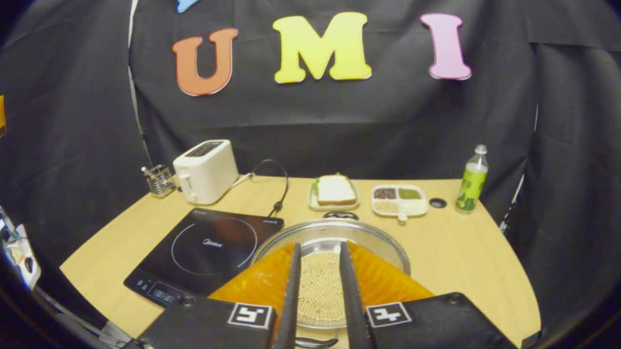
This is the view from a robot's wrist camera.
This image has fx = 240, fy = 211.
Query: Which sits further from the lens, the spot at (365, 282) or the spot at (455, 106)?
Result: The spot at (455, 106).
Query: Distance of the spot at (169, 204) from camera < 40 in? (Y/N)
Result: Y.
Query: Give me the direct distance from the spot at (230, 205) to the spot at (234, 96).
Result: About 19.7 in.
